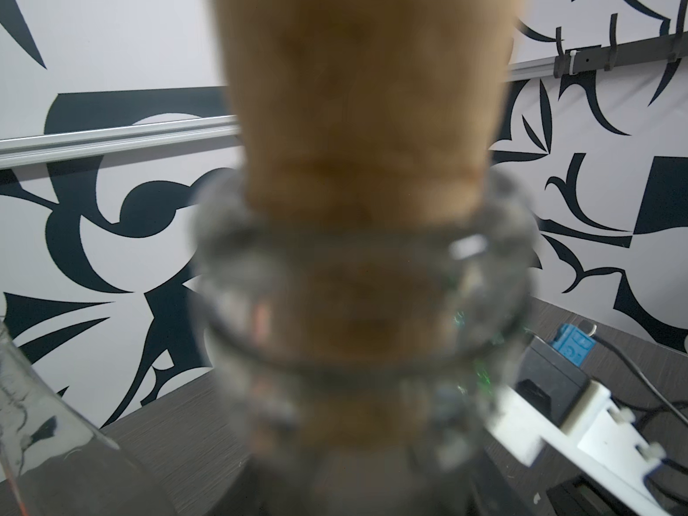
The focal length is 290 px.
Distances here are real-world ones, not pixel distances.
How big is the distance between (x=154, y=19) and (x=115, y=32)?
53 millimetres

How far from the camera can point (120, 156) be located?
1.483ft

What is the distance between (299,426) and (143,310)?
562 mm

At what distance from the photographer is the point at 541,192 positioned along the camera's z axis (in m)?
0.619

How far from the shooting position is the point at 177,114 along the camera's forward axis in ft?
1.532

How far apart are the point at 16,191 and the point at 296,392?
53.7 cm

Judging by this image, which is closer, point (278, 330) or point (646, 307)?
point (278, 330)

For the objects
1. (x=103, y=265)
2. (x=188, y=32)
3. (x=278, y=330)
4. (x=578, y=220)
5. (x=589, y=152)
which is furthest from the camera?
(x=578, y=220)

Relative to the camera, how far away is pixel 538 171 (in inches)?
23.95

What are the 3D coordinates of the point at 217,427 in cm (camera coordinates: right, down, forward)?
(-19.5, 24.7, 48.5)

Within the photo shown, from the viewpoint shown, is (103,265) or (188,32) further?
(103,265)

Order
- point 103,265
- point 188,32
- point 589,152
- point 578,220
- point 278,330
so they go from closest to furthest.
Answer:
point 278,330
point 188,32
point 103,265
point 589,152
point 578,220

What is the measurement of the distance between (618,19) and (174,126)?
71.1 centimetres

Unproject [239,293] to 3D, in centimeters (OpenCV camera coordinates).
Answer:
(-2.6, 0.8, 7.6)

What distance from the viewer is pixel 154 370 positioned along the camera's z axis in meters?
0.554

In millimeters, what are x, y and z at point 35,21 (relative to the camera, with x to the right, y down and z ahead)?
(-360, -260, 364)

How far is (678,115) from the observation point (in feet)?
1.374

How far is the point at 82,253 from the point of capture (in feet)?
1.500

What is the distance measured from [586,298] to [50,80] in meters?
0.972

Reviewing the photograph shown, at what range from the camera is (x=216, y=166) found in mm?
529

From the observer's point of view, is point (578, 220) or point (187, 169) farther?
point (578, 220)

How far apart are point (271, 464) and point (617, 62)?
0.674 metres

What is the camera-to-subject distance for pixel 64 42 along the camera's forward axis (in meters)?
0.382
